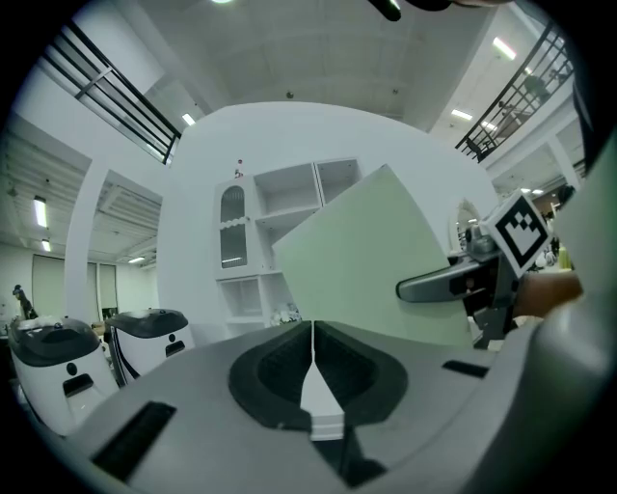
Q: What is the depth value of the spot at (417, 255)?
A: 28 centimetres B: 9 centimetres C: 16 centimetres
A: C
Q: What is the depth value of the spot at (246, 231)?
A: 112 centimetres B: 219 centimetres C: 80 centimetres D: 156 centimetres
A: C
Q: What is the depth value of the spot at (271, 262)?
A: 137 centimetres B: 97 centimetres
A: B
